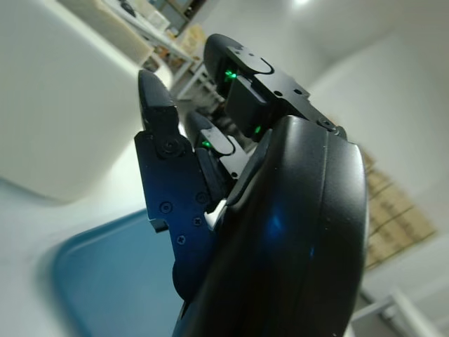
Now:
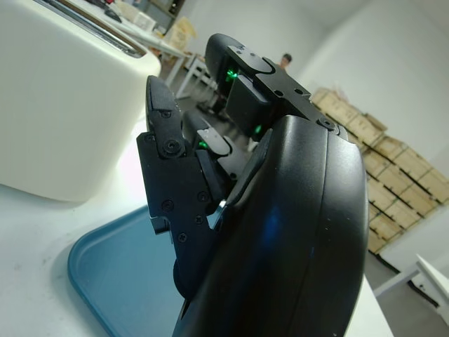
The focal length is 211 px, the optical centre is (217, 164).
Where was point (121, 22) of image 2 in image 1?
[134, 16]
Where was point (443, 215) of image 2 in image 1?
[420, 252]
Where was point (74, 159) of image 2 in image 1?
[75, 159]
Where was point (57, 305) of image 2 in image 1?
[36, 308]
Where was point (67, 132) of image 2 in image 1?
[74, 131]
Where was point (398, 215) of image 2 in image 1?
[378, 245]
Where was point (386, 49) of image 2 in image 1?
[385, 85]
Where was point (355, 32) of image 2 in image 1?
[359, 64]
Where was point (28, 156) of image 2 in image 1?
[28, 149]
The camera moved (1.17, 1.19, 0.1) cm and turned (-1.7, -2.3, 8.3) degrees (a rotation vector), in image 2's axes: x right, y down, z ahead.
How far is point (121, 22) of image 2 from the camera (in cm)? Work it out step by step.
In image 1: (134, 16)
Lens distortion: small
Corrected for the turn = (134, 16) rotated by (1.7, 2.3, -8.3) degrees = (121, 22)
Parallax in x = 121 - 121 = 0 px, too small to triangulate
Estimated depth ≈ 125.1 cm
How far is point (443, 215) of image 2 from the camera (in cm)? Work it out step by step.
In image 1: (420, 252)
Lens distortion: too large to triangulate
Estimated depth ≈ 272.4 cm
